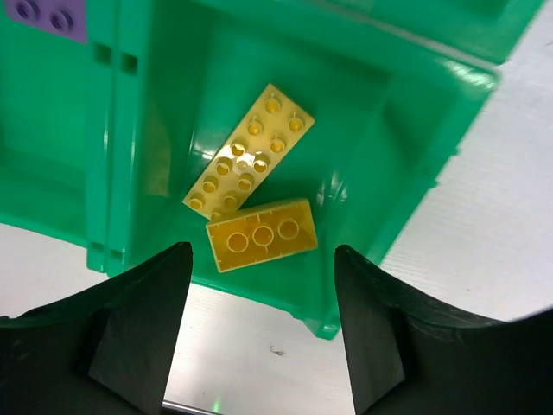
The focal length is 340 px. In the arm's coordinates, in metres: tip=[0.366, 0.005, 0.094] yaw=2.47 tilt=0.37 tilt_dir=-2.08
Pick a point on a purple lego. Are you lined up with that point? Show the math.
Purple lego: pixel (62, 17)
Spot straight below the gripper: (272, 181)
Gap right in the picture ≈ -0.097 m
Gap up in the picture ≈ 0.089 m
Picture right, in the arm's axes = (cos(yaw), sin(yaw)) = (cos(2.47), sin(2.47)) = (-0.783, 0.622)
Picture up, in the arm's axes = (-sin(yaw), cos(yaw)) = (-0.622, -0.783)
Move = gap right · picture right + gap up · picture up = -0.097 · (-0.783, 0.622) + 0.089 · (-0.622, -0.783) = (0.021, -0.130) m
Target = tip + move = (0.366, 0.005) + (0.021, -0.130) = (0.387, -0.125) m
Distance to move = √(0.021² + (-0.130)²) = 0.132 m
Lined up (within 0.02 m)? 0.132 ≥ 0.02, so no
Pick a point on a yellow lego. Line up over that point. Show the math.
Yellow lego: pixel (275, 123)
Spot straight below the gripper: (272, 181)
Gap right in the picture ≈ 0.002 m
Gap up in the picture ≈ 0.039 m
Picture right, in the arm's axes = (cos(yaw), sin(yaw)) = (cos(2.47), sin(2.47)) = (-0.783, 0.622)
Picture up, in the arm's axes = (-sin(yaw), cos(yaw)) = (-0.622, -0.783)
Move = gap right · picture right + gap up · picture up = 0.002 · (-0.783, 0.622) + 0.039 · (-0.622, -0.783) = (-0.026, -0.029) m
Target = tip + move = (0.366, 0.005) + (-0.026, -0.029) = (0.340, -0.024) m
Distance to move = √((-0.026)² + (-0.029)²) = 0.039 m
Lined up already (within 0.02 m)? 0.039 ≥ 0.02, so no
